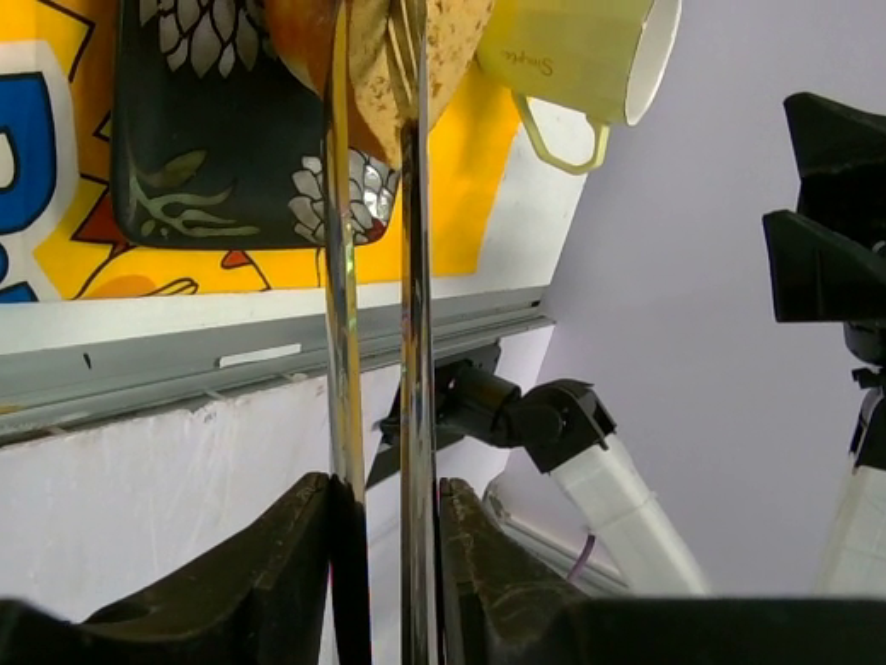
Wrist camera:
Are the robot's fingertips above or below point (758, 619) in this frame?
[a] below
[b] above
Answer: [b] above
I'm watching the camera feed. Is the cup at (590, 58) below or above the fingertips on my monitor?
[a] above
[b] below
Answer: [a] above
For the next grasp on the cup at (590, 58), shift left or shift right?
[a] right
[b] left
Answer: [a] right
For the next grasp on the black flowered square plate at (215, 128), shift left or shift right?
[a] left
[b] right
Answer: [a] left
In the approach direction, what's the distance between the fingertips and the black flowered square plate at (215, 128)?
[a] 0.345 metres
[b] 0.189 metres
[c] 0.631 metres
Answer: [b] 0.189 metres
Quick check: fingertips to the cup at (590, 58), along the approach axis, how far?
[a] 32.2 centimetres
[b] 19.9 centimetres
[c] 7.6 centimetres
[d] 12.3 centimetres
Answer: [a] 32.2 centimetres
